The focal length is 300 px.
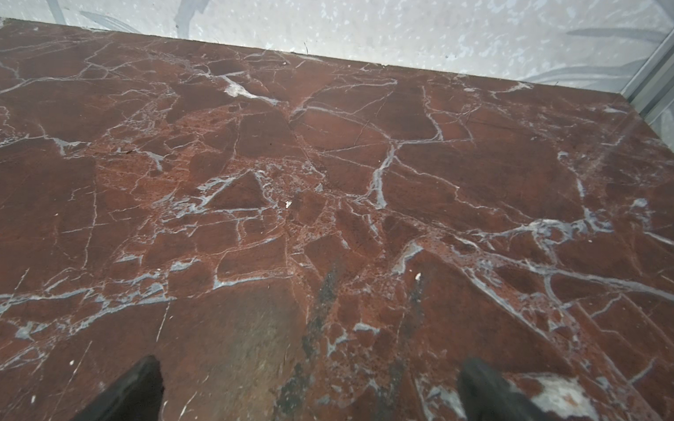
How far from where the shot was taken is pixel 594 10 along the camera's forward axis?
35.8 centimetres

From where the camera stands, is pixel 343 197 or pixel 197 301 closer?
pixel 197 301

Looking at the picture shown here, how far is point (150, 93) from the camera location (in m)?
0.296

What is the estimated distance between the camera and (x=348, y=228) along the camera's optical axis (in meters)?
0.218

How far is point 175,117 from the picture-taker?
0.275 m

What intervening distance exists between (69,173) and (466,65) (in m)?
0.457

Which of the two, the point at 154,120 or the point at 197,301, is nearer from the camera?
the point at 197,301

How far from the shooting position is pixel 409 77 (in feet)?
1.193

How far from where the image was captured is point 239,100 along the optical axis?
0.997ft

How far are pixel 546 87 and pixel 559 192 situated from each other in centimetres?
17.7

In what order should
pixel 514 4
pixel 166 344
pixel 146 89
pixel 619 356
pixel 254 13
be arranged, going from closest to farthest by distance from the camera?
pixel 166 344
pixel 619 356
pixel 146 89
pixel 514 4
pixel 254 13

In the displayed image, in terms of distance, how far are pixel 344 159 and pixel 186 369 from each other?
184 mm

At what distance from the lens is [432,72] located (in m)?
0.376

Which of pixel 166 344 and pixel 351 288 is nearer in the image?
pixel 166 344

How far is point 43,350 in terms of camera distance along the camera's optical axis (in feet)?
0.477

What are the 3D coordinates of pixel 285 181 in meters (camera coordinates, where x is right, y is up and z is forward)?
(-0.043, 0.022, 0.239)

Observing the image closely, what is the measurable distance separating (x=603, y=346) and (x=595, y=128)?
23.4 centimetres

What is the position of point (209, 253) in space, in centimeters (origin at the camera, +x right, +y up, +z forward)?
(-8.5, -2.7, 19.2)

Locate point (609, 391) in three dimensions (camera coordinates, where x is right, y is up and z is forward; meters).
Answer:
(0.140, -0.088, 0.174)

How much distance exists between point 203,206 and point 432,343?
173 mm

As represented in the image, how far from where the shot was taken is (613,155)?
12.04 inches

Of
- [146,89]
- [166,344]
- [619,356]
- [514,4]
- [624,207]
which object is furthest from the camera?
[514,4]

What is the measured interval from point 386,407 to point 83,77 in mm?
414
